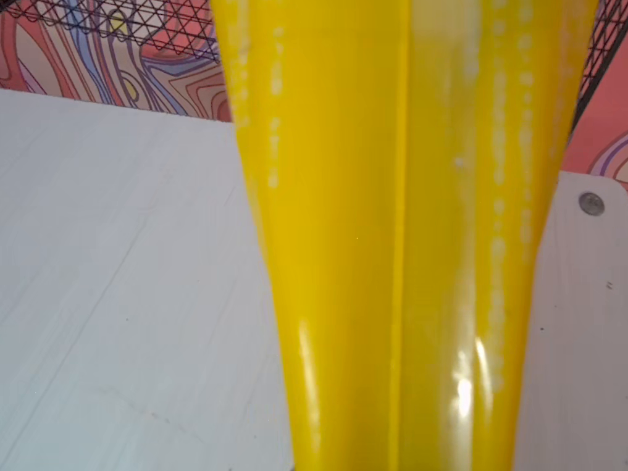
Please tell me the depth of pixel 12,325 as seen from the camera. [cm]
Pixel 12,325 sits about 19.2 cm away.
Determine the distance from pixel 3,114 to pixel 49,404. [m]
Approximately 0.161 m.
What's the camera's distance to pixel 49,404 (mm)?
The depth is 173 mm.
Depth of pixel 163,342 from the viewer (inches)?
Roughly 7.0 in from the viewpoint.
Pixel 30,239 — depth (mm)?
Approximately 213 mm.
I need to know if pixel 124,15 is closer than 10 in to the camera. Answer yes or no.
No
